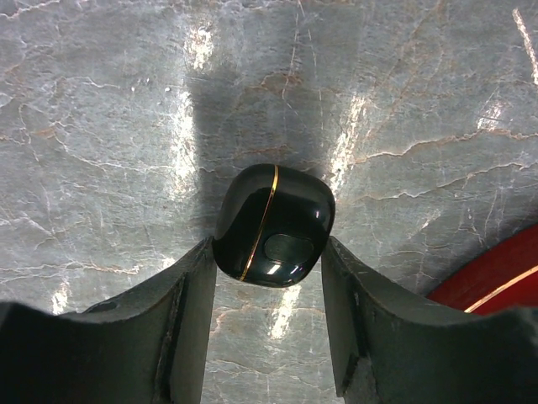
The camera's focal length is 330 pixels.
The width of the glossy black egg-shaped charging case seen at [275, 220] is 0.044 meters.
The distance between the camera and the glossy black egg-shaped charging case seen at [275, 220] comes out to 0.124 meters.
